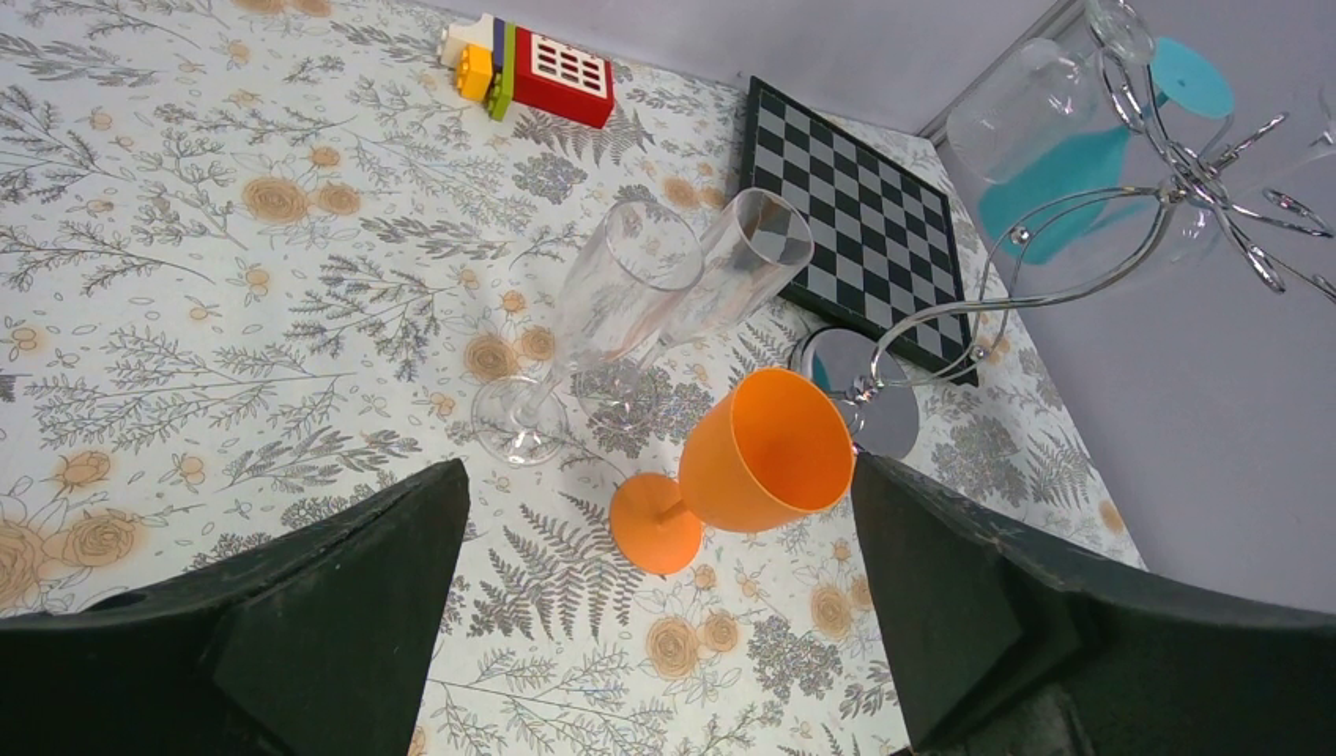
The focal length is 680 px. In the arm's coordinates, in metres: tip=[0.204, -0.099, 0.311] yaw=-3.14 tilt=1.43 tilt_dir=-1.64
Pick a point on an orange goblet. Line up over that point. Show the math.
Orange goblet: pixel (768, 452)
Spot straight below the gripper: (414, 662)
Error right in the image ≈ 0.169 m
Error up in the image ≈ 0.120 m
Image right, in the arm's axes = (cos(yaw), sin(yaw)) = (cos(-3.14), sin(-3.14)) = (-1.000, -0.002)
Image up, in the arm's axes = (-sin(yaw), cos(yaw)) = (0.002, -1.000)
Move = error right × image right + error up × image up = 0.169 × (-1.000, -0.002) + 0.120 × (0.002, -1.000) = (-0.169, -0.120) m
New position = tip + move = (0.204, -0.099) + (-0.169, -0.120) = (0.035, -0.219) m
Length of the move = √((-0.169)² + (-0.120)²) = 0.207 m
Lined up before the move (within 0.02 m)? 0.207 ≥ 0.02, so no
